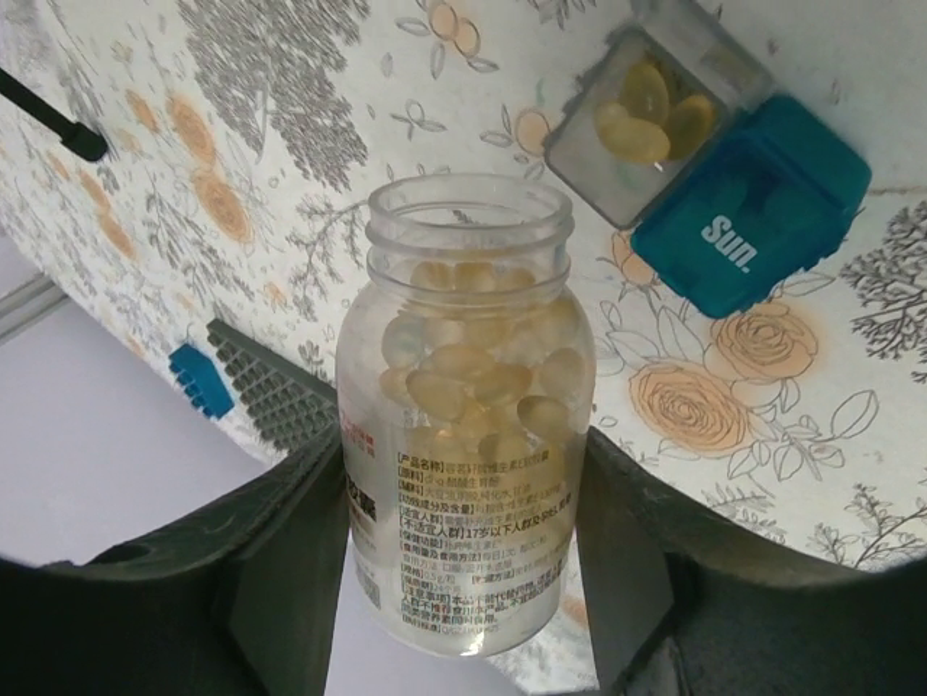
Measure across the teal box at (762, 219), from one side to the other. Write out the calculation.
True size ≈ 3.0 cm
Edge pixels: (695, 157), (812, 265)
Size in the image = √((812 − 695)² + (265 − 157)²) = 159 px
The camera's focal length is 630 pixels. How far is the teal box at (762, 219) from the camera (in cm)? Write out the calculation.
Depth = focal length × true size ÷ size in the image = 630 × 3.0 ÷ 159 = 11.9 cm
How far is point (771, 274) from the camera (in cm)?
12.4
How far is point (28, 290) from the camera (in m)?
0.725
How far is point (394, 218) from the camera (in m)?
0.096
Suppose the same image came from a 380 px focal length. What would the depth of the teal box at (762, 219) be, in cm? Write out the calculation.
Depth = focal length × true size ÷ size in the image = 380 × 3.0 ÷ 159 = 7.2 cm
